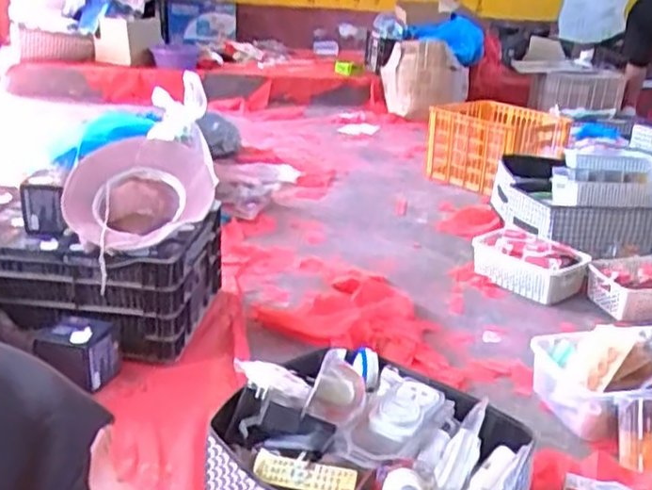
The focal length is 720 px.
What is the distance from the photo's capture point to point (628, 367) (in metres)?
1.391

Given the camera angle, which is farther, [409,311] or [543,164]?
[543,164]

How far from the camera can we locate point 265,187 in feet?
9.525

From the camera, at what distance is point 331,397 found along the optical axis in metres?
1.066

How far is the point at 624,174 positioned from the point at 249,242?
117.9cm

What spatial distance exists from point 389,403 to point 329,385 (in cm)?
9.7

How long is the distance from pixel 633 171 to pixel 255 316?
1.145 meters

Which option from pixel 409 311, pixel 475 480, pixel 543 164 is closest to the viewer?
pixel 475 480

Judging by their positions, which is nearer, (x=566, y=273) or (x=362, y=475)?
(x=362, y=475)

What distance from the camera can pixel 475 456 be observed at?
1007 mm

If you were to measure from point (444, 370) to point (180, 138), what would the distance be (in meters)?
0.841

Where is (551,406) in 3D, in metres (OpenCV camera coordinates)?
(0.455, 0.325, 1.434)

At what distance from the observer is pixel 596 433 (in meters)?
1.345

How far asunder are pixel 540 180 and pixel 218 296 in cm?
115.7

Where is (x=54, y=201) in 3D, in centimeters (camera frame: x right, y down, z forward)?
(-61.2, -9.9, 166.9)

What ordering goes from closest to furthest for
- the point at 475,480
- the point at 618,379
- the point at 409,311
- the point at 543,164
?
the point at 475,480 → the point at 618,379 → the point at 409,311 → the point at 543,164

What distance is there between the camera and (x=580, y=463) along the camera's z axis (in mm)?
1268

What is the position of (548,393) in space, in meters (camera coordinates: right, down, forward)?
(0.447, 0.299, 1.434)

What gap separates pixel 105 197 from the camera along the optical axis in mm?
1688

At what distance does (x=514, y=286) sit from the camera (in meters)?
2.021

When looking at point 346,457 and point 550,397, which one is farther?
point 550,397

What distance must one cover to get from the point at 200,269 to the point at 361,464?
906 millimetres

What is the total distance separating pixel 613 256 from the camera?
6.662 ft
